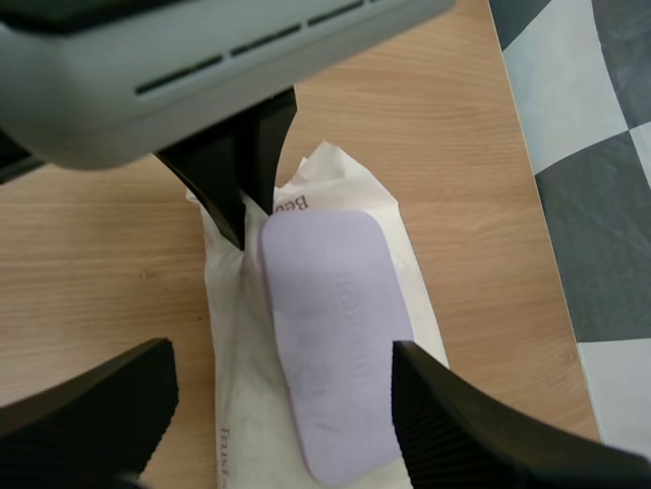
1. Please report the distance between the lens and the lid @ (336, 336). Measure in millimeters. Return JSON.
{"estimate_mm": 173}
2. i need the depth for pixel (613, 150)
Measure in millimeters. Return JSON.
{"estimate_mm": 308}
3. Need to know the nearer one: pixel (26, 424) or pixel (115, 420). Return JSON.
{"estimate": "pixel (26, 424)"}
